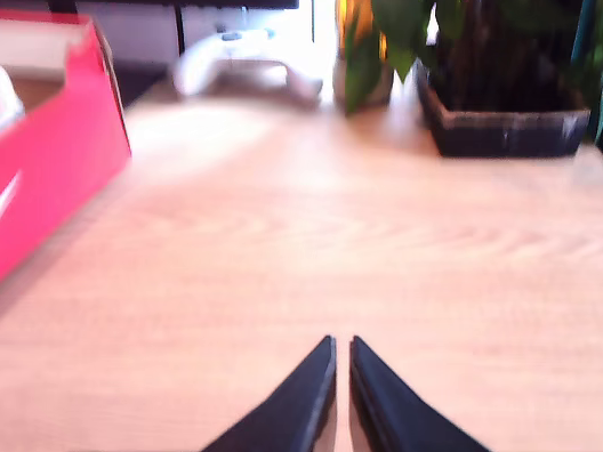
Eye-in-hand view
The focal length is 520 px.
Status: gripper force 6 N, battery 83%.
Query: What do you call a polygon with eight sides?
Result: A polygon with eight sides is called an octagon.
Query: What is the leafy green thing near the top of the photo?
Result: A plant.
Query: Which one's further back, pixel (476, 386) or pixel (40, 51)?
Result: Pixel (40, 51).
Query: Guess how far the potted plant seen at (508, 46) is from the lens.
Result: 453 mm.
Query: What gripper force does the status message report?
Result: The gripper force is 6 N.
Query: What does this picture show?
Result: It shows a mostly bare wooden surface seen past two dark gripper fingers, with blurry objects and greenery towards the back.
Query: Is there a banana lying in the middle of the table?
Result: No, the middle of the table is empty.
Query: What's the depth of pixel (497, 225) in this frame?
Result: 360 mm.
